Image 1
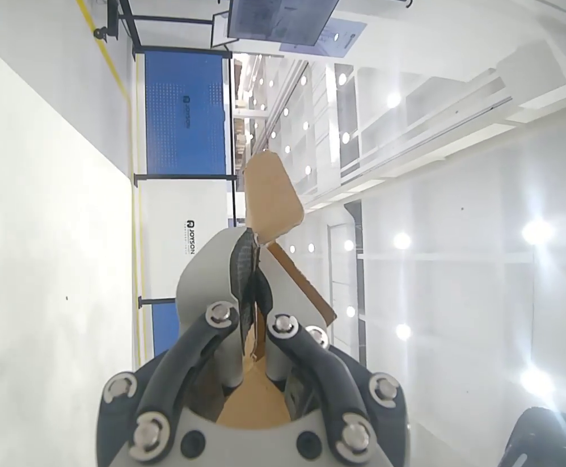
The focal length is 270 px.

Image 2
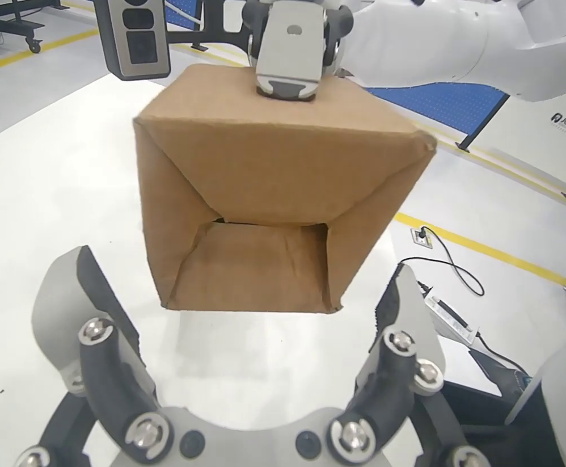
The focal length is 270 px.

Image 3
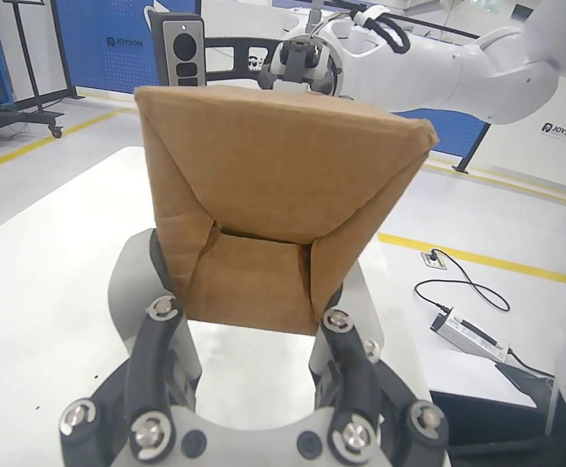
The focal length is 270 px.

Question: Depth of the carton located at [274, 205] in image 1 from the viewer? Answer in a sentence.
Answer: The z-distance from the camera to the carton located at [274, 205] in image 1 is 14 cm.

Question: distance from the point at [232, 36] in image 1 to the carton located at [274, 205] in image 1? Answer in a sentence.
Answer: The 3D distance between the point at [232, 36] in image 1 and the carton located at [274, 205] in image 1 comes to 294 cm.

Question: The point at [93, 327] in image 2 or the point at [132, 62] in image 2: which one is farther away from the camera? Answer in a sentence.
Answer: When the point at [93, 327] in image 2 and the point at [132, 62] in image 2 are compared by camera distance, the farther is the point at [132, 62] in image 2.

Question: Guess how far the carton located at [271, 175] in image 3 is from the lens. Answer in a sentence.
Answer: The camera is separated from the carton located at [271, 175] in image 3 by 8 cm.

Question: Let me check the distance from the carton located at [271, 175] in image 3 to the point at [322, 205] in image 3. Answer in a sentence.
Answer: distance from the carton located at [271, 175] in image 3 to the point at [322, 205] in image 3 is roughly 2 cm

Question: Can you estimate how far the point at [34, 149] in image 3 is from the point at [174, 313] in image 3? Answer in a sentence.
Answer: The actual distance between the point at [174, 313] in image 3 and the point at [34, 149] in image 3 is close to 254 cm.

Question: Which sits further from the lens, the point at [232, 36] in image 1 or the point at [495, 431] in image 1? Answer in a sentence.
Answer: Between the point at [495, 431] in image 1 and the point at [232, 36] in image 1, the greater distance from the camera belongs to the point at [495, 431] in image 1.

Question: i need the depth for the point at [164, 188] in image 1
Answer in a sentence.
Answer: The depth of the point at [164, 188] in image 1 is 299 cm.

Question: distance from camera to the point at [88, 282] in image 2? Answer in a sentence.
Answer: From where the picture was taken, the point at [88, 282] in image 2 is about 8 cm away.

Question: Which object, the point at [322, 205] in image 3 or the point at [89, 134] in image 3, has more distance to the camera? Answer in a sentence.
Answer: Seen from the camera, of the point at [322, 205] in image 3 and the point at [89, 134] in image 3 the further one is the point at [89, 134] in image 3.

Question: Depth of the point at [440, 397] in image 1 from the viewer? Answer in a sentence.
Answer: In camera coordinates, the point at [440, 397] in image 1 has a depth of 443 cm.

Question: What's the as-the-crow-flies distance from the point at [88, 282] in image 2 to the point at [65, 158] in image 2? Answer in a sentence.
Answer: The distance of the point at [88, 282] in image 2 from the point at [65, 158] in image 2 is about 35 cm.

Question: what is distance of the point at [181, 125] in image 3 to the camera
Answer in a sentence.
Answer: The camera sees the point at [181, 125] in image 3 at a depth of 7 cm.

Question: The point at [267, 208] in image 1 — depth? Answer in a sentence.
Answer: The z-distance from the camera to the point at [267, 208] in image 1 is 14 cm.

